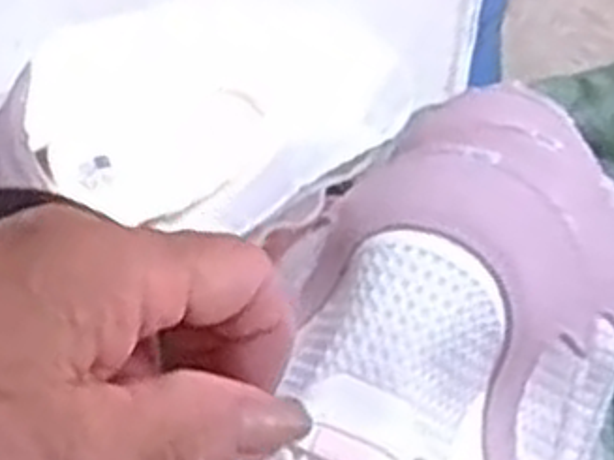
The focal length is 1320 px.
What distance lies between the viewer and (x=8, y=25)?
877 millimetres

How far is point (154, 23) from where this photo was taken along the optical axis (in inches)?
29.14

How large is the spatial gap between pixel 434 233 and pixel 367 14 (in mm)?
549

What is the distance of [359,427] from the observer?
0.350 m

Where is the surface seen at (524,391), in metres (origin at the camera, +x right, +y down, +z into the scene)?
(0.060, 0.045, 0.382)

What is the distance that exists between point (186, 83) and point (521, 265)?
0.383 m

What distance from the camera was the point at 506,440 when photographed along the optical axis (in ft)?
1.253

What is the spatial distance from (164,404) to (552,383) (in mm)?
143

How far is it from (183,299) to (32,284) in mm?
35

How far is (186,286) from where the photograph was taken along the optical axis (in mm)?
289

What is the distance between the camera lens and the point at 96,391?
271 millimetres

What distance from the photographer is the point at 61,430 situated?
0.261m

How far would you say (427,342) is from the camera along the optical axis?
0.357 m

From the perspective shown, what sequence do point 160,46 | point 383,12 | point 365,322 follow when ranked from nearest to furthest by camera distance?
point 365,322
point 160,46
point 383,12

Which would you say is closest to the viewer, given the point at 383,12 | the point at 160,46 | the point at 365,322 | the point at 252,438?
the point at 252,438

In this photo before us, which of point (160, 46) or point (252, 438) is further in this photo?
point (160, 46)

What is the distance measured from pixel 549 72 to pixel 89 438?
26.60 inches

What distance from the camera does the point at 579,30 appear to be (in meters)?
0.908

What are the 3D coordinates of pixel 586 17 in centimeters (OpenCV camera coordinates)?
(18.9, -14.4, 91.2)

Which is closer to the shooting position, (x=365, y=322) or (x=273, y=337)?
(x=273, y=337)

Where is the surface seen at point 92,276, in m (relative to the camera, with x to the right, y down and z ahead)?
(-0.044, 0.010, 0.273)

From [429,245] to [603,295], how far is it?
0.212 ft

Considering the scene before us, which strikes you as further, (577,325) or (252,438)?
(577,325)
